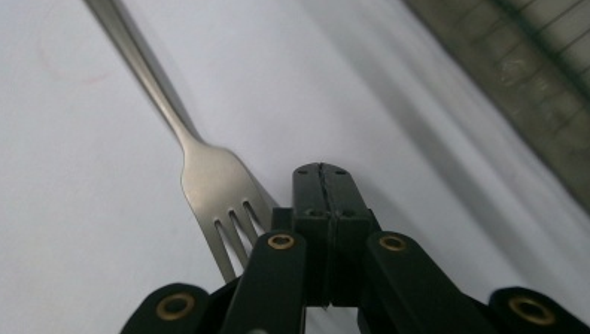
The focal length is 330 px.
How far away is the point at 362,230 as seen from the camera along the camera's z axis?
0.07 metres

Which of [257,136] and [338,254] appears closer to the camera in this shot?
[338,254]

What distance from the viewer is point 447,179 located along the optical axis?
0.367 feet

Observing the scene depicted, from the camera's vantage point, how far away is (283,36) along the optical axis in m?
0.12

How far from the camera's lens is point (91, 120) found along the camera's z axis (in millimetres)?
119

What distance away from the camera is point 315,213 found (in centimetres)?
7.6

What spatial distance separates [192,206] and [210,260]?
2.3cm

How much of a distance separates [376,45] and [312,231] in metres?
0.08

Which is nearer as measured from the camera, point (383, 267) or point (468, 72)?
point (383, 267)

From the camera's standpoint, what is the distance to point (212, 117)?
4.63 inches

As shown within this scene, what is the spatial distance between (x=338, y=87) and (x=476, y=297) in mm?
84

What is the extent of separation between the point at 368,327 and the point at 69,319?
104 mm

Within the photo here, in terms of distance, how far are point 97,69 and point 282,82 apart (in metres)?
0.07

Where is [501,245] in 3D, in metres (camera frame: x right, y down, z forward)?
(0.068, 0.026, 0.109)

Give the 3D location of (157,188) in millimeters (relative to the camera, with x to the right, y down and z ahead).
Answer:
(-50, 8, 115)

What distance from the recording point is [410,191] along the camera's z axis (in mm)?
112

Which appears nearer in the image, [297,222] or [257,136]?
[297,222]

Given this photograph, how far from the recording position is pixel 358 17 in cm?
12.0

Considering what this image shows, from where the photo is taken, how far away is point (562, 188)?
4.33 inches

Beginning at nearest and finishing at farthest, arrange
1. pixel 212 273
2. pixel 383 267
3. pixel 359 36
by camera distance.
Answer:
1. pixel 383 267
2. pixel 212 273
3. pixel 359 36

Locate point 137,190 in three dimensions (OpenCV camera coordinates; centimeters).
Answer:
(-5.7, 0.8, 11.5)

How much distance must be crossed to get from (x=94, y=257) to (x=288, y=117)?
0.279ft

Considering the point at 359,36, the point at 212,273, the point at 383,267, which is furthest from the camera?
the point at 359,36
